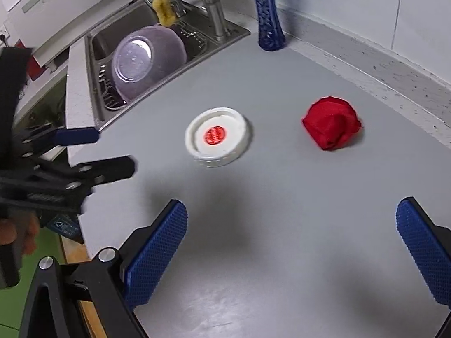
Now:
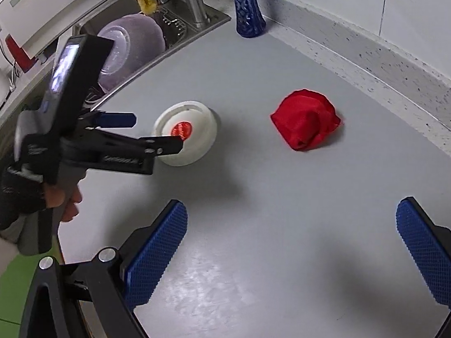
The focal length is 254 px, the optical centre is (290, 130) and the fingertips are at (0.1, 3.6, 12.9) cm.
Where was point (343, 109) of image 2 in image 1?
[362, 114]
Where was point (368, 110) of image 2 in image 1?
[384, 115]
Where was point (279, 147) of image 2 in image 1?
[309, 147]
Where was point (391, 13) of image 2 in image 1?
[403, 29]
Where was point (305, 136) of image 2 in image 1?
[333, 137]
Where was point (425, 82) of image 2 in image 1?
[432, 89]
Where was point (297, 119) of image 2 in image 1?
[327, 121]
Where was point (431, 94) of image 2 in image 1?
[438, 100]
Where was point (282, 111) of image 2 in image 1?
[312, 115]
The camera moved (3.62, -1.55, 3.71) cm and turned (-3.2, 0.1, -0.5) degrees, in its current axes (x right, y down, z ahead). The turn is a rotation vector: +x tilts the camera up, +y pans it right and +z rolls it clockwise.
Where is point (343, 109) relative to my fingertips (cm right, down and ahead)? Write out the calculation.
Match in image 1: (362, 114)
Lens distortion: too large to triangulate
Estimated depth: about 32.7 cm
Right of the camera: about 7.0 cm
Down from the camera: about -2.8 cm
Offset = (right, down, depth) - fingertips = (7.0, -2.8, 32.7) - (0.1, 3.6, 12.9) = (6.9, -6.4, 19.8) cm
If I closed now, would that point be between the fingertips? no
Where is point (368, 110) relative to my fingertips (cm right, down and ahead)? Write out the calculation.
Match in image 1: (384, 115)
Lens distortion: too large to triangulate
Estimated depth: about 32.3 cm
Right of the camera: about 10.4 cm
Down from the camera: about -2.6 cm
Offset = (right, down, depth) - fingertips = (10.4, -2.6, 32.3) - (0.1, 3.6, 12.9) = (10.3, -6.2, 19.4) cm
If I closed now, would that point be between the fingertips? no
